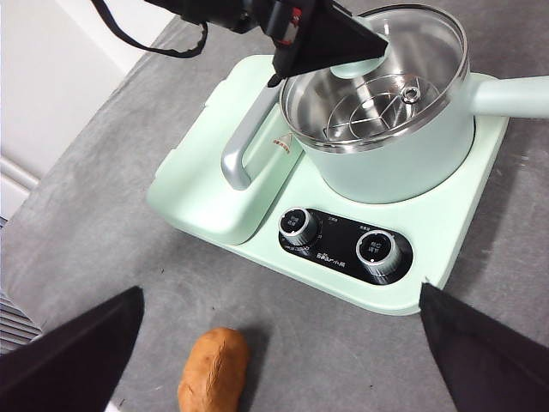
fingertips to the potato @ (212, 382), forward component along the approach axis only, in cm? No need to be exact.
That'd be 16 centimeters.
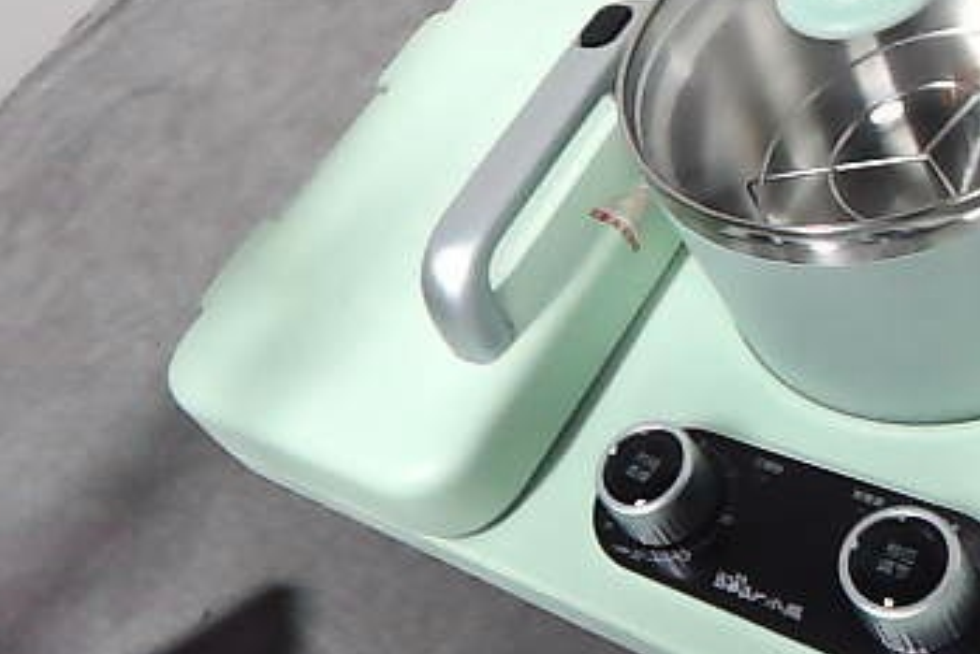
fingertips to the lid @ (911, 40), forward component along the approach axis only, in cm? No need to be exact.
That'd be 23 centimeters.
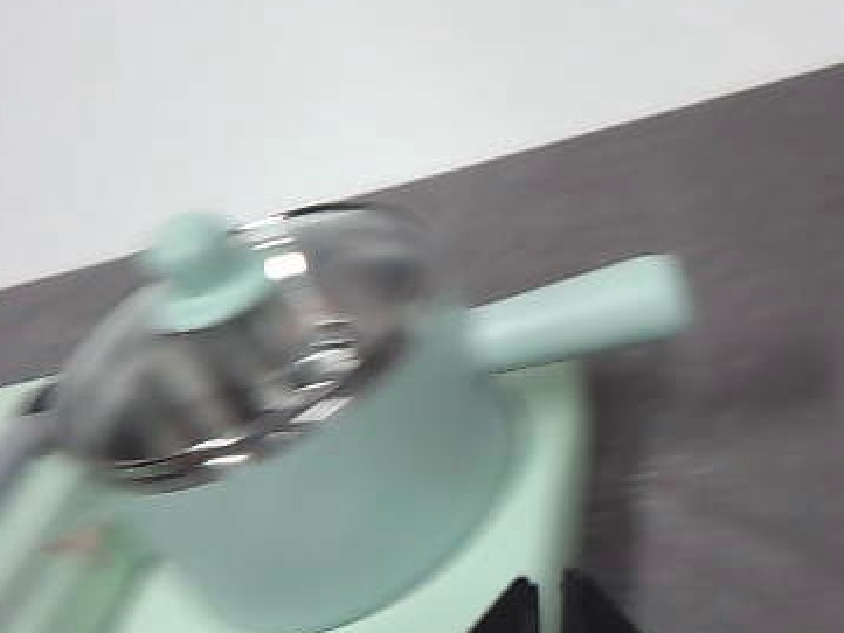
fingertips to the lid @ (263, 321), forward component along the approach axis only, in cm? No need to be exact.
That'd be 26 centimeters.
